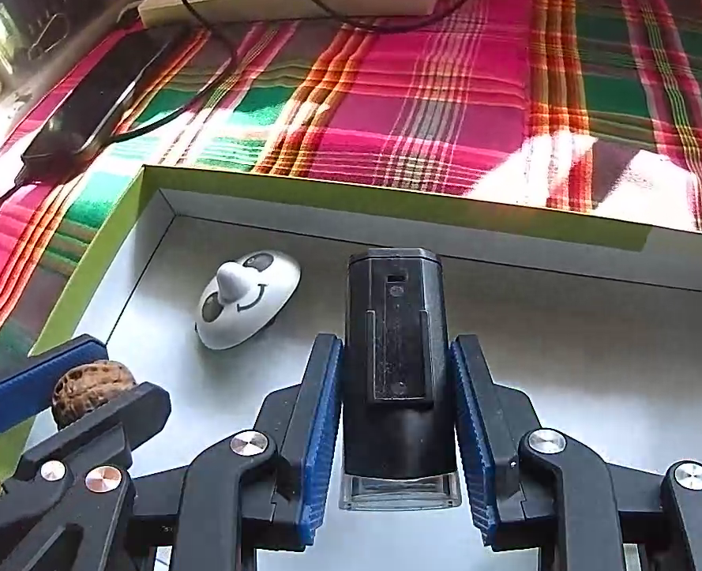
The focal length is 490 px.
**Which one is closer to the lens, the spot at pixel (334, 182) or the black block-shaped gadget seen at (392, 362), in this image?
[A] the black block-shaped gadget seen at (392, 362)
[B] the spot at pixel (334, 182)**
[A]

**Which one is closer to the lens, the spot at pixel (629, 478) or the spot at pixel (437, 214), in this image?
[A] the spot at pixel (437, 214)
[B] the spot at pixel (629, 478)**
[B]

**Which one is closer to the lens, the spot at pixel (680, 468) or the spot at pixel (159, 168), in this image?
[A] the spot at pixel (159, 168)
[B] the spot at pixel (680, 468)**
[B]

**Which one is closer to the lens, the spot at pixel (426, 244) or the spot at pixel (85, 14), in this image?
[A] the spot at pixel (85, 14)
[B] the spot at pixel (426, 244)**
[B]

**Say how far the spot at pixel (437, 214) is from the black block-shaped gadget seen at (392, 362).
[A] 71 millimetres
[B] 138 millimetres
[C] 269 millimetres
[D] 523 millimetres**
[A]

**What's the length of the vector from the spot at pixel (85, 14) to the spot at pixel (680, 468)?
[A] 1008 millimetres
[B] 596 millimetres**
[B]

